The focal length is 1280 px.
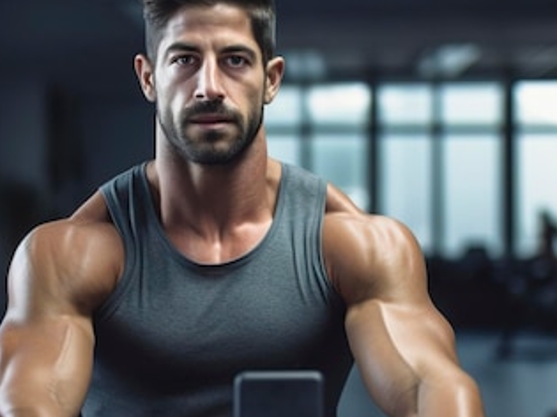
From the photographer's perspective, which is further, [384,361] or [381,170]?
[381,170]

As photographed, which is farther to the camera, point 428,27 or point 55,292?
point 428,27

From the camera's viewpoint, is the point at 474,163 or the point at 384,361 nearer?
the point at 384,361

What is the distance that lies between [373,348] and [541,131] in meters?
11.7

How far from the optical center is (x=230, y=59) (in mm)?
1304

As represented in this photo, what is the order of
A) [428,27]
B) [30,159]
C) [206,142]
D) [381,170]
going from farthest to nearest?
1. [381,170]
2. [30,159]
3. [428,27]
4. [206,142]

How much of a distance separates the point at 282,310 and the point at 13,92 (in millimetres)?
9847

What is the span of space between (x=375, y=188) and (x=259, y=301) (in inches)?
452

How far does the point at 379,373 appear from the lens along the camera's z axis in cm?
131

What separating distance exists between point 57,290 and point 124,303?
0.24 ft

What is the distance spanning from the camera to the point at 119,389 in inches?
55.5

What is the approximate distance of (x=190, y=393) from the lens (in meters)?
1.38

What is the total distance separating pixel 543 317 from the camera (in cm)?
774

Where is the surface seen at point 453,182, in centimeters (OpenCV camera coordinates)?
(183, -27, 1353)

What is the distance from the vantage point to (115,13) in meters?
8.28

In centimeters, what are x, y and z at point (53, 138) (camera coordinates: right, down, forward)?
(-216, -67, 1230)

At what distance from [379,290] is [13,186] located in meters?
8.57

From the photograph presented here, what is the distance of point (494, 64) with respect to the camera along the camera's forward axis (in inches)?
471

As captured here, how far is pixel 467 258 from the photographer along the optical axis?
1120 centimetres

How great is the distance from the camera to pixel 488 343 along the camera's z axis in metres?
8.98

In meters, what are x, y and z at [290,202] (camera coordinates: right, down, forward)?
(0.01, -0.01, 1.47)

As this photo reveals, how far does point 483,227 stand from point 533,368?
7.11m

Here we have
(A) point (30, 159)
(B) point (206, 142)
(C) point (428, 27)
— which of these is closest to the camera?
(B) point (206, 142)
